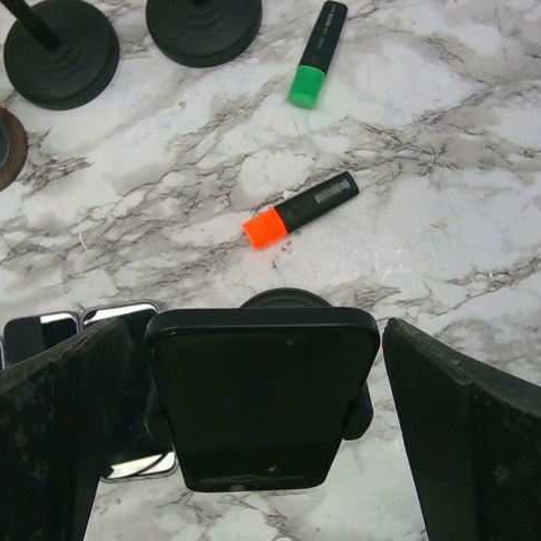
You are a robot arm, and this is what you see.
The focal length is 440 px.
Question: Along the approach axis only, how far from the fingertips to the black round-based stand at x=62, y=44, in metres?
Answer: 0.354

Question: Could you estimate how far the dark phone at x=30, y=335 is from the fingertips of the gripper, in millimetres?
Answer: 322

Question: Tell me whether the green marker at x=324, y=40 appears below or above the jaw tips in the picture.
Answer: above

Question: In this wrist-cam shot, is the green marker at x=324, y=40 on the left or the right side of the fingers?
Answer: right

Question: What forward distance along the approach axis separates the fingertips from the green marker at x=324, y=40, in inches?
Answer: 13.4

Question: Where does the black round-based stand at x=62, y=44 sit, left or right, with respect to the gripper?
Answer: left

